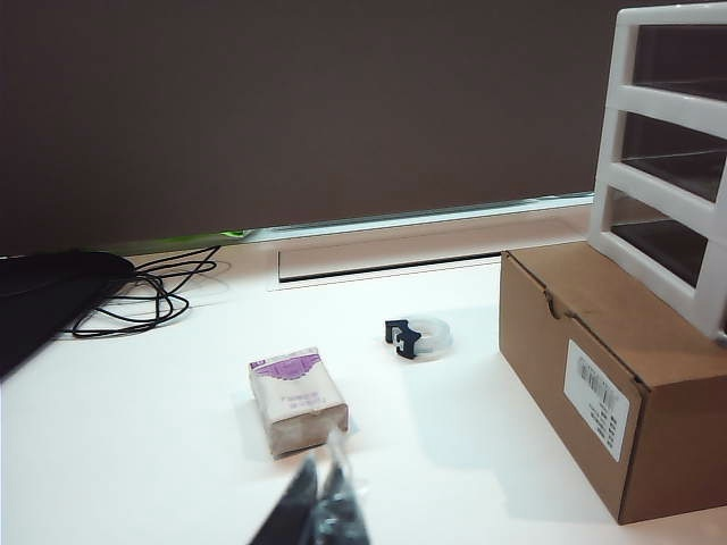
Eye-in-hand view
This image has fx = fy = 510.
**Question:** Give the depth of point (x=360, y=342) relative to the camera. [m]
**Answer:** 0.456 m.

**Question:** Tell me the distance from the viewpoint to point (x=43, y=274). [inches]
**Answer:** 23.4 in.

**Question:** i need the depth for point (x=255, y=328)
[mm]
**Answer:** 490 mm.

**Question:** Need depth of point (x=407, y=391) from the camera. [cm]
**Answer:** 39.0 cm.

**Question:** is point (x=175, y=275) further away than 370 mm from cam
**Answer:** Yep.

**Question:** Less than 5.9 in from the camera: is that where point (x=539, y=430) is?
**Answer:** Nope.

